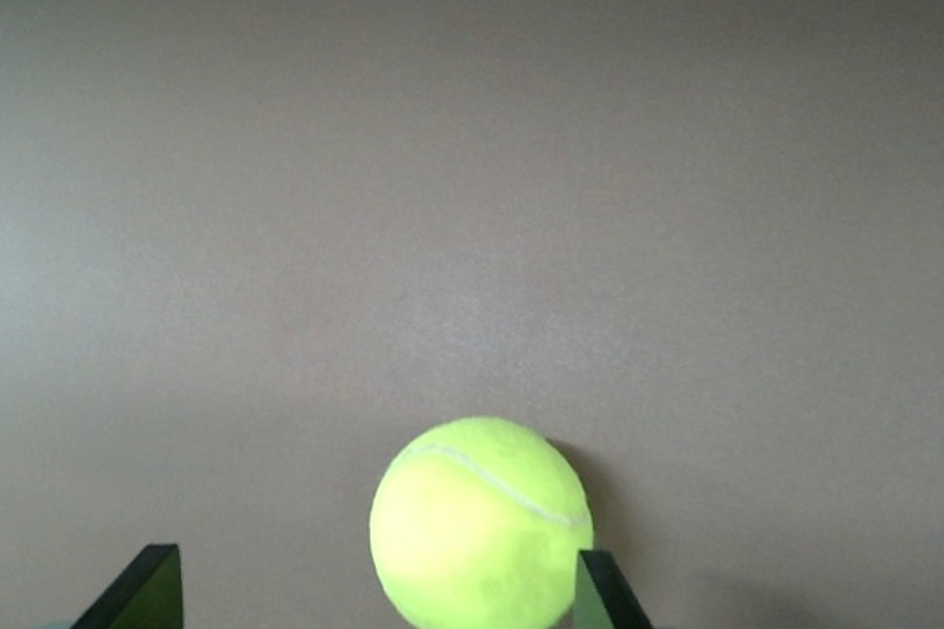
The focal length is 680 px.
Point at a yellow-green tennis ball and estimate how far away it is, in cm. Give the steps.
Position in the image: (480, 513)
Endpoints: (371, 533), (591, 533)
Size in the image = 591 − 371 = 220 px
Actual size ≈ 6.4 cm
Distance from the camera = focal length × actual size / size in the image = 680 × 6.4 / 220 = 19.8 cm
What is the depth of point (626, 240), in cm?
22.8
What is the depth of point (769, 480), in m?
0.199
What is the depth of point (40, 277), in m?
0.334
